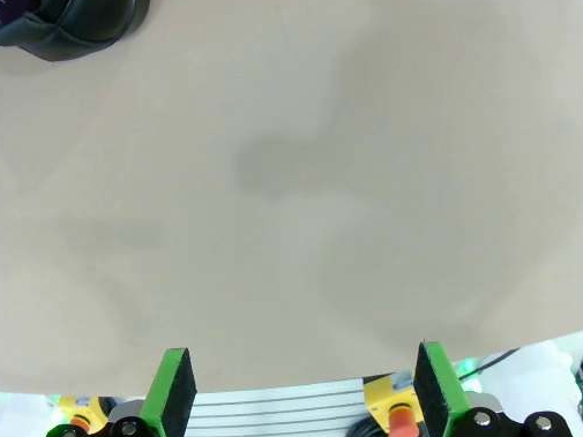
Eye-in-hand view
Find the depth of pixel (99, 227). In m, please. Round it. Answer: 0.29 m
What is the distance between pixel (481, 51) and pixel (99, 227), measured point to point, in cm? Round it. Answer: 29 cm
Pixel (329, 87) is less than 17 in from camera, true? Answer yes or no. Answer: Yes
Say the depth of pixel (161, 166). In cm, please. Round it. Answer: 27 cm
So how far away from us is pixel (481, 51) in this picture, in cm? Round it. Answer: 23 cm
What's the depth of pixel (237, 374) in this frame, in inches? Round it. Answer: 14 in
